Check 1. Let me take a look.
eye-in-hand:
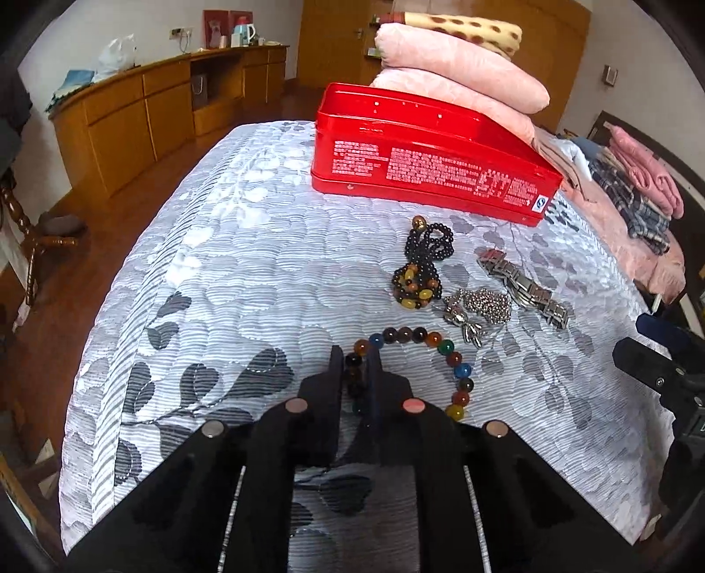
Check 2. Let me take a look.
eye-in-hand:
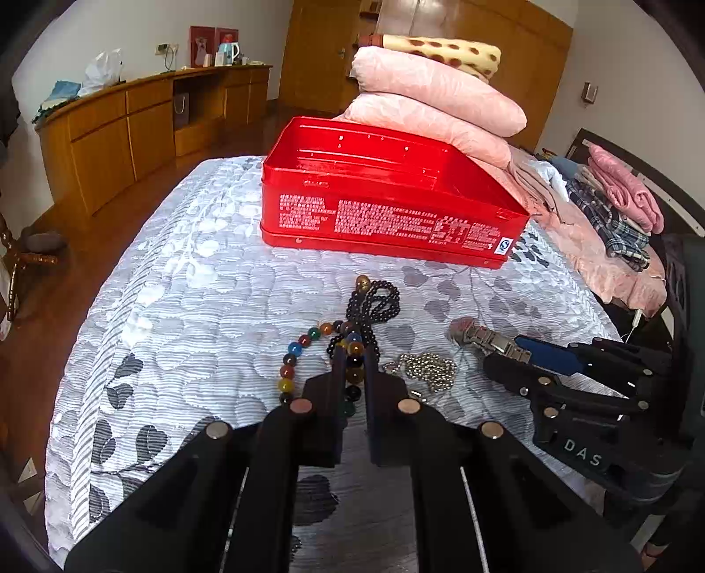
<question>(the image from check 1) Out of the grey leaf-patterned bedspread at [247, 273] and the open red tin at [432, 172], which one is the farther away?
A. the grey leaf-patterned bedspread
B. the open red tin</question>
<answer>B.</answer>
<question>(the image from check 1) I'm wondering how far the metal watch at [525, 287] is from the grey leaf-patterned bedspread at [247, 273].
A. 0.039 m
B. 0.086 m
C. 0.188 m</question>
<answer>C.</answer>
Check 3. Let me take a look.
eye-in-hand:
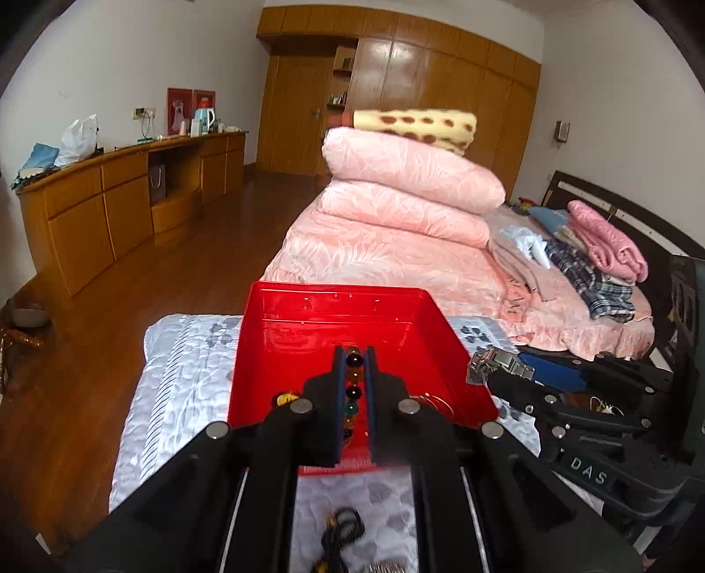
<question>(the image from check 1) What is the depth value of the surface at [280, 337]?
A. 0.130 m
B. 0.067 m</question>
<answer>A.</answer>
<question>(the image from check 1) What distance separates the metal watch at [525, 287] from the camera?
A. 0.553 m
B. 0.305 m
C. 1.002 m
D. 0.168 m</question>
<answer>D.</answer>
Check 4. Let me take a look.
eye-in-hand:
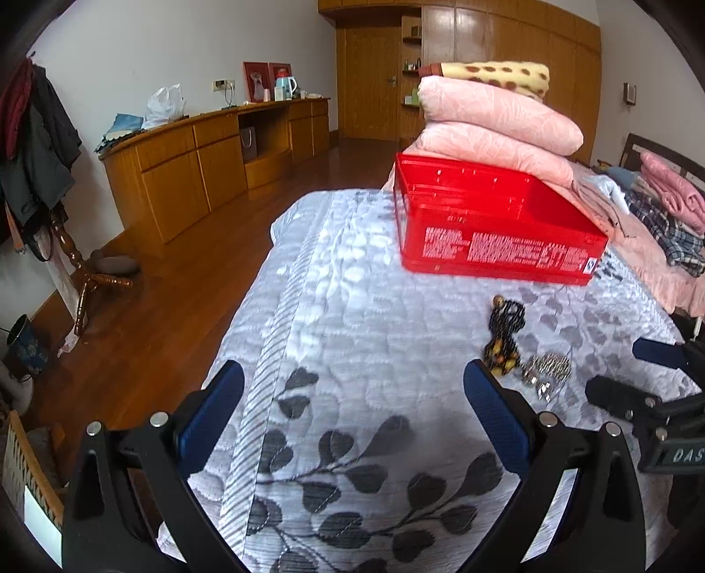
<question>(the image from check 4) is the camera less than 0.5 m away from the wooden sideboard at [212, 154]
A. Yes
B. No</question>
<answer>B.</answer>
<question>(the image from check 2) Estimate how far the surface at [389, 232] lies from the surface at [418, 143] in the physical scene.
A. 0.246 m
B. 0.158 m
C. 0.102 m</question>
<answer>A.</answer>
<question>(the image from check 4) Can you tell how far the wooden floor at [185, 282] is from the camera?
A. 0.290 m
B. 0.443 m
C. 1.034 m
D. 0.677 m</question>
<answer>C.</answer>
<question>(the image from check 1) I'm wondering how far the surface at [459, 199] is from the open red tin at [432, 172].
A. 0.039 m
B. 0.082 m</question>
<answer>A.</answer>
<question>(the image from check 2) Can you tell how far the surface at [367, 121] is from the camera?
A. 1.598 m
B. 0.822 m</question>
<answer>B.</answer>
